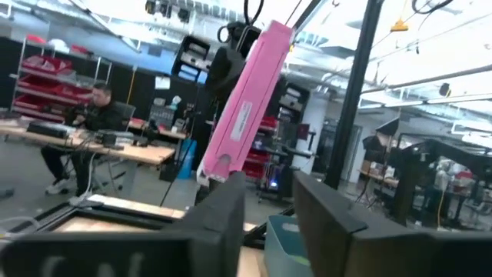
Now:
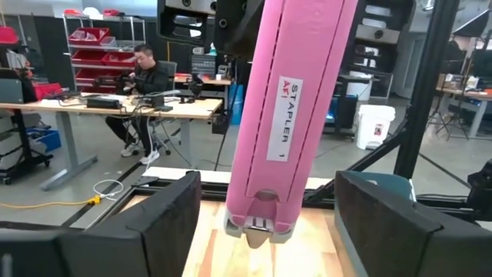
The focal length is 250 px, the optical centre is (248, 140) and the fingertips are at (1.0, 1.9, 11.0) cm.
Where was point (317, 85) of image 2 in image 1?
[258, 106]
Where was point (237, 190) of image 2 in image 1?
[211, 153]
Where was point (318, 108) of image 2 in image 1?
[257, 116]
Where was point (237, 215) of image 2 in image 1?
[207, 167]
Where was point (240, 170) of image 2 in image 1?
[215, 144]
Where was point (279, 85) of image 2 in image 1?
[243, 103]
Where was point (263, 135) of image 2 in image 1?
[231, 125]
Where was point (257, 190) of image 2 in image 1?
[222, 153]
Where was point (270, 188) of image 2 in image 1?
[228, 156]
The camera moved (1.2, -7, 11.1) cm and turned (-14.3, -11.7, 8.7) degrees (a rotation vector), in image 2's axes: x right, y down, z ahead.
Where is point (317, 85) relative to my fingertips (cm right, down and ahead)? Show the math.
Same point in image 1: (258, 106)
Lens distortion: small
With the camera's turn undone = (258, 106) rotated by (14.3, 11.7, -8.7) degrees = (302, 31)
Shift in y = 31 − 85 = -54 px
Pixels from centre = 31 − 140 = -109 px
Depth = (focal length × move down − pixels from centre × move ahead) / shift = (250 × (-7) − (-109) × 11.1) / (-54) = (-1750 − (-1209.9)) / (-54) = -540.1 / (-54) = 10.0 cm
Right of the camera = (x − centre x) × depth / focal length = (317 − 248) × 10.0 / 250 = 2.8 cm
Down from the camera = (y − centre y) × depth / focal length = (85 − 140) × 10.0 / 250 = -2.2 cm
From the fingertips = (right, down, depth) − fingertips = (2.8, -2.2, 10.0) − (1.0, 1.9, 11.0) = (1.8, -4.1, -1.0) cm
Between the fingers? no
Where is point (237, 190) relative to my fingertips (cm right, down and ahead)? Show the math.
Same point in image 1: (211, 153)
Lens distortion: small
With the camera's turn undone = (211, 153) rotated by (14.3, 11.7, -8.7) degrees = (260, 92)
Shift in y = 92 − 190 = -98 px
Pixels from centre = 92 − 140 = -48 px
Depth = (focal length × move down − pixels from centre × move ahead) / shift = (250 × (-7) − (-48) × 11.1) / (-98) = (-1750 − (-532.8)) / (-98) = -1217.2 / (-98) = 12.4 cm
Right of the camera = (x − centre x) × depth / focal length = (237 − 248) × 12.4 / 250 = -0.5 cm
Down from the camera = (y − centre y) × depth / focal length = (190 − 140) × 12.4 / 250 = 2.5 cm
From the fingertips = (right, down, depth) − fingertips = (-0.5, 2.5, 12.4) − (1.0, 1.9, 11.0) = (-1.5, 0.6, 1.4) cm
Between the fingers? maybe
